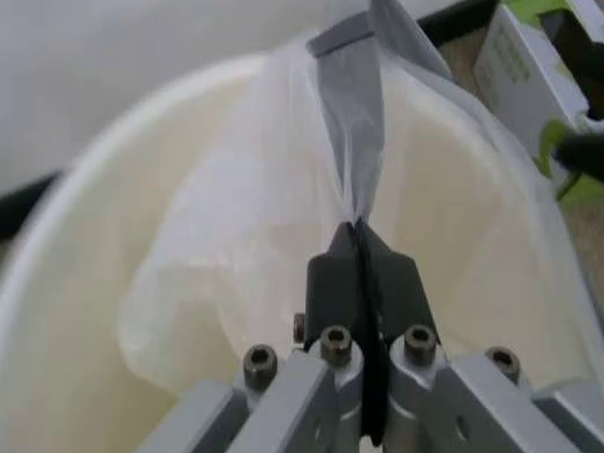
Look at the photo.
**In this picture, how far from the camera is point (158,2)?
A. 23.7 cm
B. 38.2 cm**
B

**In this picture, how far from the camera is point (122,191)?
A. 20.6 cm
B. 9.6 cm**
A

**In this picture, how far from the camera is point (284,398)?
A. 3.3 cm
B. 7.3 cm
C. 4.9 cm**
B

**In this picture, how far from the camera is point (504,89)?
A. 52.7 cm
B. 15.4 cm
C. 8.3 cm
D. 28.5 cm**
A

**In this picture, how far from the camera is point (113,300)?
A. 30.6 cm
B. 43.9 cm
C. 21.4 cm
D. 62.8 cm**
C

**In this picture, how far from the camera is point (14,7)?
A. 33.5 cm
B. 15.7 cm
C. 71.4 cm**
A

